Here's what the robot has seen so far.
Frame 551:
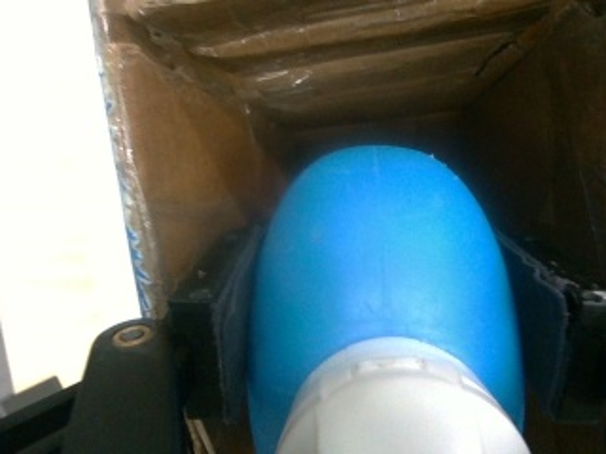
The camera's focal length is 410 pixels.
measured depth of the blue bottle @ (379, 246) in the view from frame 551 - 3.0 inches.
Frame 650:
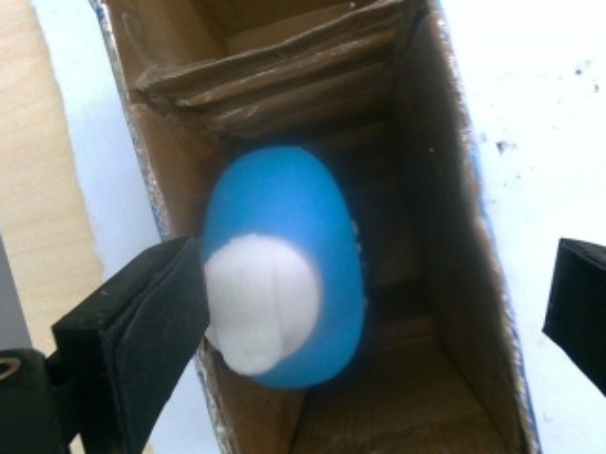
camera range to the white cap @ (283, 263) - 4.4 inches.
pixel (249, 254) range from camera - 4.3 inches.
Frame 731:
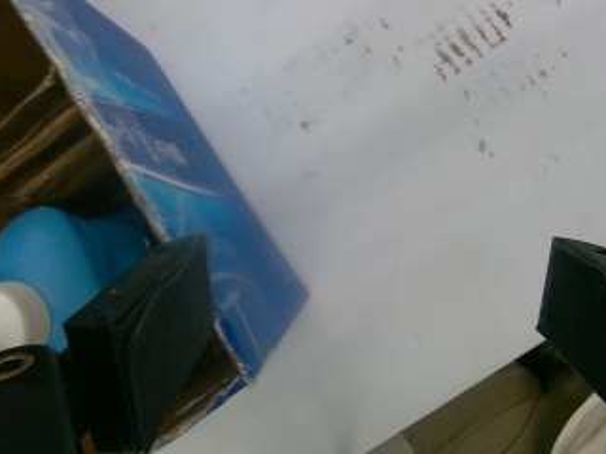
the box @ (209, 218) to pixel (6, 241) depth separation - 1.6 inches.
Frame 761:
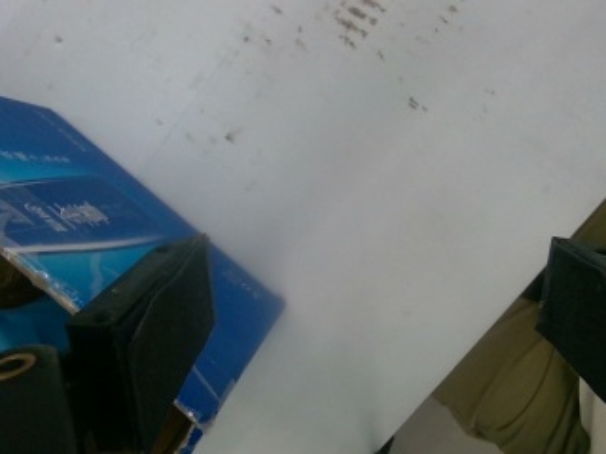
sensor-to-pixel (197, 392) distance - 7.1 inches.
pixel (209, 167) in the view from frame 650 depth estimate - 7.2 inches.
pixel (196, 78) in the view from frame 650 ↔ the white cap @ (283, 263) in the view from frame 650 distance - 3.1 inches.
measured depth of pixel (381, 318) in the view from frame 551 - 2.8 inches.
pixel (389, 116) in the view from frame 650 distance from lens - 10.0 inches.
